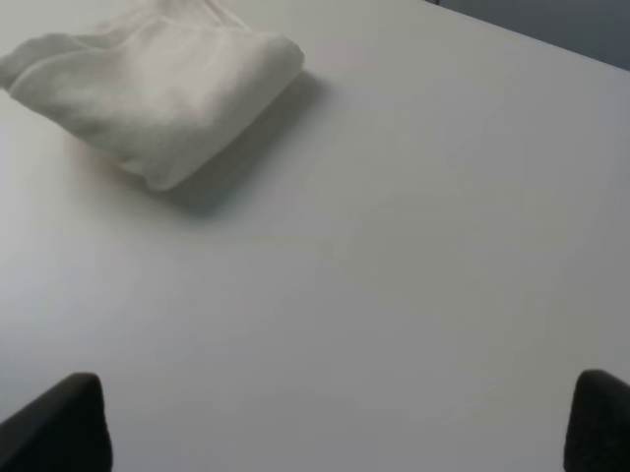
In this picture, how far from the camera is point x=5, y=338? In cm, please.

Maybe 40.3 cm.

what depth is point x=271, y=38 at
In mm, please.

That's 485 mm.

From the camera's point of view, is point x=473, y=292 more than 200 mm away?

Yep.

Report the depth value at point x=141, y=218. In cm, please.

Depth: 45.1 cm.

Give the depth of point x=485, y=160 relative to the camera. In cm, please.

About 48.5 cm.

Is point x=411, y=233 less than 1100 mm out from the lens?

Yep.

